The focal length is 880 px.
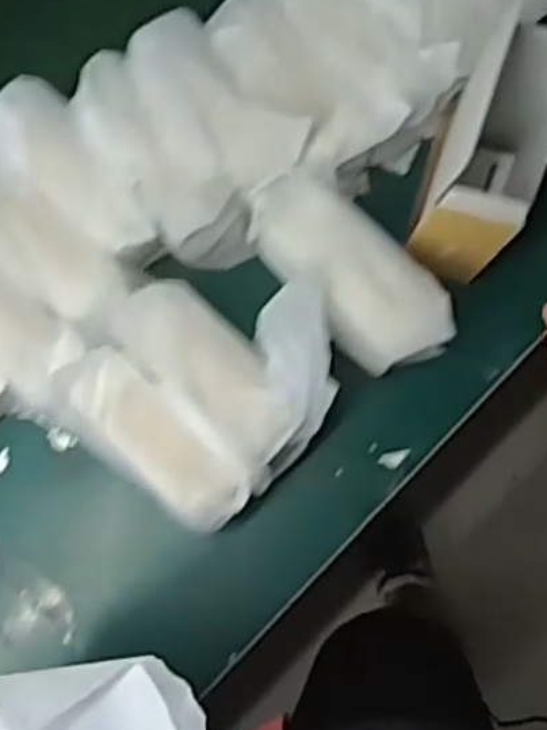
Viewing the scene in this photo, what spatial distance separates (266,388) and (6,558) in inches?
11.11

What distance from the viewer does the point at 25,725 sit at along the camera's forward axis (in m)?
0.378

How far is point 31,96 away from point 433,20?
30.5cm

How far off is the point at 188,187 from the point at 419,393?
10.35 inches

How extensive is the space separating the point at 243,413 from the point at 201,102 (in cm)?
23.0

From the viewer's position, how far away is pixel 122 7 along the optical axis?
0.837 metres

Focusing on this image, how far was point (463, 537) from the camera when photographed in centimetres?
147.4

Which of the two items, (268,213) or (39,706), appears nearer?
(39,706)

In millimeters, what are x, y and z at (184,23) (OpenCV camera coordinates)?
(-68, -258, 679)

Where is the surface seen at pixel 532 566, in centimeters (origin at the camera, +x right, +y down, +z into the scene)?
(42.5, 33.3, 143.4)

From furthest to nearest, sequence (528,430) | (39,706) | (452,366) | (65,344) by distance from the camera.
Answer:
(528,430) > (452,366) > (65,344) > (39,706)

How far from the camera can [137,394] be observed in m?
0.645

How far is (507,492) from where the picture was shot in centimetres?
145.2

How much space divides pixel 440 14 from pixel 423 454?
0.348 metres

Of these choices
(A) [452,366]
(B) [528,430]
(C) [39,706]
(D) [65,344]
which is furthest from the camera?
(B) [528,430]

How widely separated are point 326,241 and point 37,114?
235 mm

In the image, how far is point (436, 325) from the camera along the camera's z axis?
643mm

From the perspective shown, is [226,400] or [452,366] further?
[452,366]

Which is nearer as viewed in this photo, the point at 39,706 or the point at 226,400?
the point at 39,706

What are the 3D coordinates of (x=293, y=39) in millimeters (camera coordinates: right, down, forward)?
(14, -240, 666)

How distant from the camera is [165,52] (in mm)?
674

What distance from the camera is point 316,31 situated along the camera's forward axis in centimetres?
66.7

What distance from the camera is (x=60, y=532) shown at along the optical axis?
74.4cm
